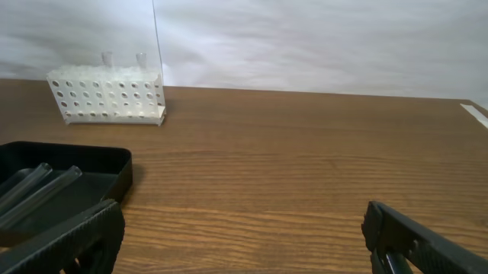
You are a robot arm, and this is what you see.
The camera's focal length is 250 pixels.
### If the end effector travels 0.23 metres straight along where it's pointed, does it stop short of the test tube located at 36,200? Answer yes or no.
No.

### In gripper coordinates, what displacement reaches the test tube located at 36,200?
Left by 26.1 centimetres, down by 14.0 centimetres, forward by 15.7 centimetres.

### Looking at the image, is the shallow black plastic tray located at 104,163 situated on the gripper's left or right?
Left.

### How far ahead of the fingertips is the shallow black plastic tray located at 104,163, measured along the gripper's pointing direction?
20.7 centimetres.

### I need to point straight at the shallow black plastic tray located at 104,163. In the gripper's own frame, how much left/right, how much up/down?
Left by 19.4 centimetres, down by 11.6 centimetres.

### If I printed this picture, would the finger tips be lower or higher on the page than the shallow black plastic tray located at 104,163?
Lower.

